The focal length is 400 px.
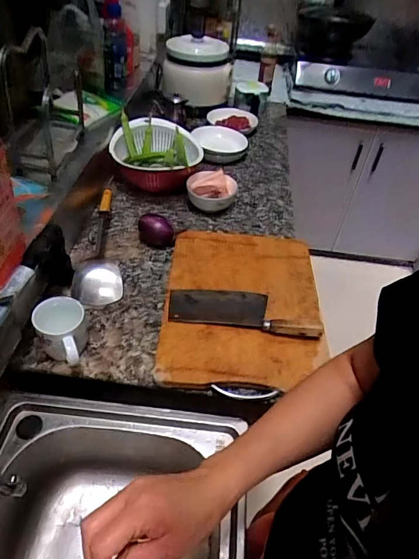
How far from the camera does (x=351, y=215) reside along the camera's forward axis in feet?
5.98

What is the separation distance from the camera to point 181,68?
1335 mm

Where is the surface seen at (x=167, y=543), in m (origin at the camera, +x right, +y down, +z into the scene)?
(-0.031, 0.195, 0.298)

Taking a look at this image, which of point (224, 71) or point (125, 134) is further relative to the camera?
point (224, 71)

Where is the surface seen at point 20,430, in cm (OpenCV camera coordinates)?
(-28.4, 22.7, 60.7)

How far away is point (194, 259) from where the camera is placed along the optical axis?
2.721 feet

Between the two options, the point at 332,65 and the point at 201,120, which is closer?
the point at 201,120

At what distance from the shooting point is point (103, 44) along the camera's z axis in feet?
3.54

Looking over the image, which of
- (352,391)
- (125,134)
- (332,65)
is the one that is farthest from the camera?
(332,65)

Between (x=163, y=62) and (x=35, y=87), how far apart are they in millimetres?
552

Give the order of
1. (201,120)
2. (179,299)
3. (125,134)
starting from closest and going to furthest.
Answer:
(179,299) < (125,134) < (201,120)

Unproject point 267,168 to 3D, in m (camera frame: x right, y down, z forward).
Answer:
(0.164, -0.316, 1.150)

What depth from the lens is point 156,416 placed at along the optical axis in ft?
2.03

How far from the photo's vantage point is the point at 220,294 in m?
0.76

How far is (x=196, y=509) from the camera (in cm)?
31.3

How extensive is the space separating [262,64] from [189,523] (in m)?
1.49

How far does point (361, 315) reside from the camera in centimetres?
199.0

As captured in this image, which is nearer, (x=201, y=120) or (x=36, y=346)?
(x=36, y=346)

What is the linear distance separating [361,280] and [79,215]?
58.28 inches

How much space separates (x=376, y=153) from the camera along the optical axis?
161.2 centimetres

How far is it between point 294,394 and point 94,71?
3.383 feet

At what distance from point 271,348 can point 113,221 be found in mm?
482

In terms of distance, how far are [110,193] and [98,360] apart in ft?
1.55
